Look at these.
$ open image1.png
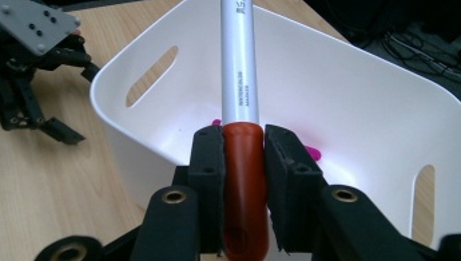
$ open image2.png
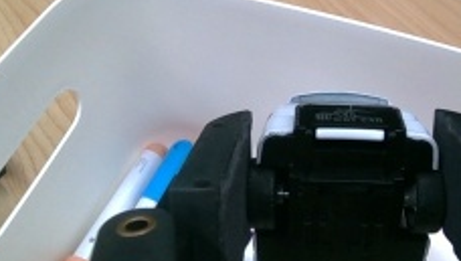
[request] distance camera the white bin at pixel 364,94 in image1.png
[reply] Roughly 28.8 cm from the viewpoint.
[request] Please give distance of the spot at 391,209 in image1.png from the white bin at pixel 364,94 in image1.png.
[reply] Somewhere around 11.2 cm.
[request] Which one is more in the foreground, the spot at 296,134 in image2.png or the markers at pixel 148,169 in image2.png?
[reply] The spot at 296,134 in image2.png is nearer.
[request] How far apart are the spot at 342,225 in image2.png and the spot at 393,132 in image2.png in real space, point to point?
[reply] ~2.3 cm
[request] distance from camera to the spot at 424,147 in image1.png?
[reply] It's 26.6 cm away.
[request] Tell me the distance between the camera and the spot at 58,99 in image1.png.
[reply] Looks like 34.8 cm.
